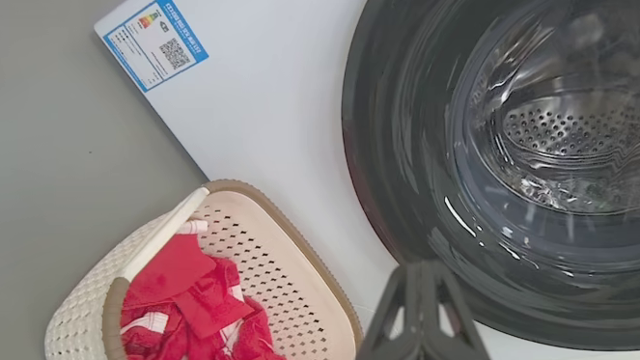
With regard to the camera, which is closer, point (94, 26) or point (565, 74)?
point (565, 74)

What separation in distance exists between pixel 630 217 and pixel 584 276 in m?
0.088

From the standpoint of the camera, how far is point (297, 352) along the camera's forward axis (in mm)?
648

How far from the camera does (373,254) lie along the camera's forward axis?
2.040ft

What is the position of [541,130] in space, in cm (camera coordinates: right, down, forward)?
(23.9, -5.7, 48.8)

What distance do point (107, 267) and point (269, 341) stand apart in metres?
0.268

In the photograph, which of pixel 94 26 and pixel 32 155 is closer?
pixel 32 155

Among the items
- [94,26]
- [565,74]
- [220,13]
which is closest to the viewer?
[565,74]

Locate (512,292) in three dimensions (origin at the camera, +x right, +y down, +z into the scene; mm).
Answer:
(233, 136, 536)

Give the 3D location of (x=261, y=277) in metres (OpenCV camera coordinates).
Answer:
(-0.073, 0.126, 0.631)

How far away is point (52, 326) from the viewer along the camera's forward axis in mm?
466

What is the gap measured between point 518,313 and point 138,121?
51.8cm

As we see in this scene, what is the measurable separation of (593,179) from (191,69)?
0.465 meters

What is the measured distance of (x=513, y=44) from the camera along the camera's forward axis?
17.41 inches

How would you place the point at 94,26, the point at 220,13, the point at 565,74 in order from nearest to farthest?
the point at 565,74, the point at 220,13, the point at 94,26

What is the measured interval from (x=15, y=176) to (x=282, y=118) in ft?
0.846

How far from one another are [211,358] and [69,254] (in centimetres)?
18.4

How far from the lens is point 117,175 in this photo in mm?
596

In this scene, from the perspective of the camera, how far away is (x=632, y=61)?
0.408 meters

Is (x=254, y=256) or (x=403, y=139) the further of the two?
(x=254, y=256)

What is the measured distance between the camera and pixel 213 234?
0.599 meters

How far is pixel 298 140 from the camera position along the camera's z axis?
22.44 inches

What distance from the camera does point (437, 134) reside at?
1.610ft
